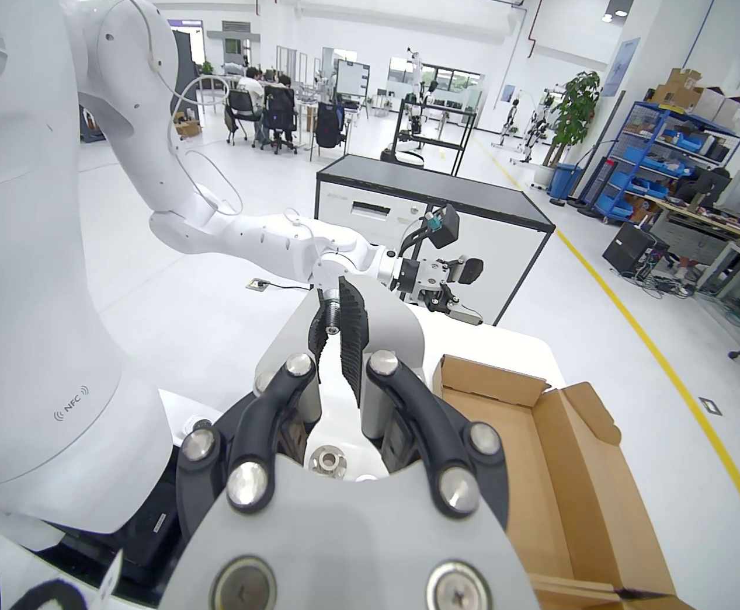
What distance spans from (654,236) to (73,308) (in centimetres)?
408.5

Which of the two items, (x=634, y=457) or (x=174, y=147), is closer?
(x=174, y=147)

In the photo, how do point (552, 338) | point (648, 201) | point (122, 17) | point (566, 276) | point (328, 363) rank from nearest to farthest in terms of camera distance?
point (122, 17), point (328, 363), point (552, 338), point (566, 276), point (648, 201)

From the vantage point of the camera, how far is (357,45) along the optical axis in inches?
201.47

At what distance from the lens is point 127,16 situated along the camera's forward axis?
236 mm

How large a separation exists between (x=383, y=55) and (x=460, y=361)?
22.249 feet

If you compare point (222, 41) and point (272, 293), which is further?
point (222, 41)

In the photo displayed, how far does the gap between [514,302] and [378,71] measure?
5.670 m

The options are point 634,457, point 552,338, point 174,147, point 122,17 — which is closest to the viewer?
point 122,17

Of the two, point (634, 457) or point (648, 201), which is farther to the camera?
point (648, 201)

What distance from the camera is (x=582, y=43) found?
4.660 metres

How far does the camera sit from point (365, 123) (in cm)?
512.9

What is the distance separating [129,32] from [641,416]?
2344 mm

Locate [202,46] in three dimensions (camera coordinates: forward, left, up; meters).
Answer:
(4.917, 3.270, 5.047)

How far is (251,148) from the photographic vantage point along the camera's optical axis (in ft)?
13.524

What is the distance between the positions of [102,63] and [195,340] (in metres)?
1.344

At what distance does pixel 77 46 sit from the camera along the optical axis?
0.218m

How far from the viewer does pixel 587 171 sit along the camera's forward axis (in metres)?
3.630

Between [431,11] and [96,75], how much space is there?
6.899 metres

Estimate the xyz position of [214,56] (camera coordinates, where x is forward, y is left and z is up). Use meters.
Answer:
(5.014, 3.069, 4.889)

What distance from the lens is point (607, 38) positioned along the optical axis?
14.835 ft

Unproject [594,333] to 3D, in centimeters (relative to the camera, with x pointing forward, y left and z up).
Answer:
(204.9, -162.9, -21.2)

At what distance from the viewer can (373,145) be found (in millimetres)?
4421
